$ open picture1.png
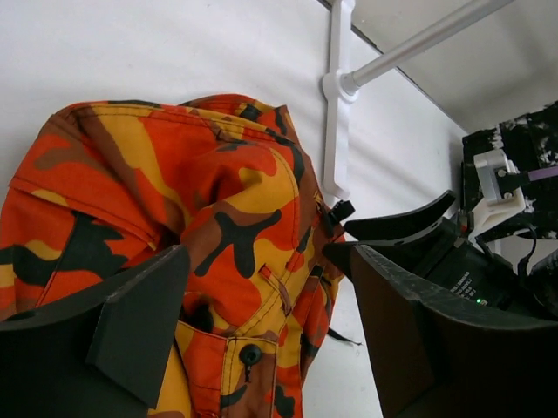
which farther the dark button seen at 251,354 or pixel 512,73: pixel 512,73
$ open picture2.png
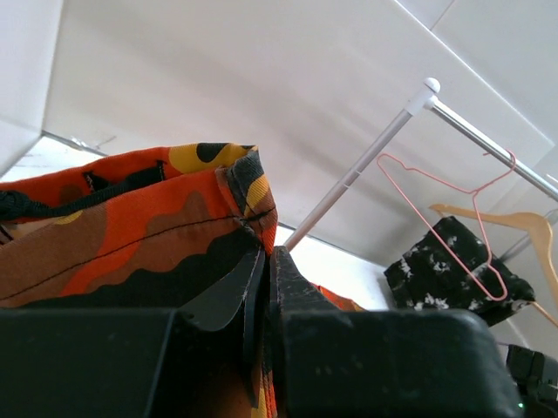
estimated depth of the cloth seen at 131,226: 6.2 inches
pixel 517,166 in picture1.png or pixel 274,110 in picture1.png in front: pixel 274,110 in picture1.png
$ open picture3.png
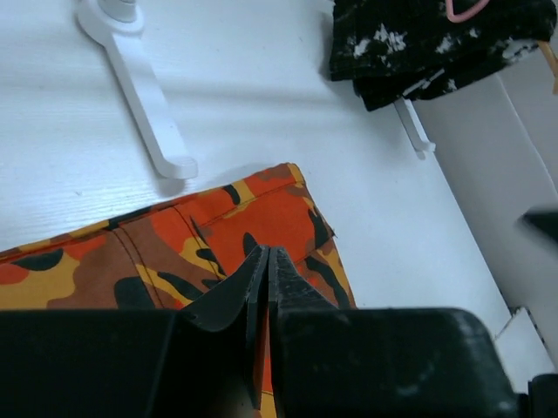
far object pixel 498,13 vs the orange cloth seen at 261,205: pixel 498,13
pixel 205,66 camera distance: 16.2 inches
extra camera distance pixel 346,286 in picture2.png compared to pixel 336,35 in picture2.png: 7.9 inches
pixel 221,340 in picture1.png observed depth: 11.1 inches
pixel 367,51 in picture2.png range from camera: 27.4 inches
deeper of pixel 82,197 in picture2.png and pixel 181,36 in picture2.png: pixel 181,36 in picture2.png
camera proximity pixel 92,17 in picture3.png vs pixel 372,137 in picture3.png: pixel 92,17 in picture3.png
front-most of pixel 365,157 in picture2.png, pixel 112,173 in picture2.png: pixel 112,173 in picture2.png
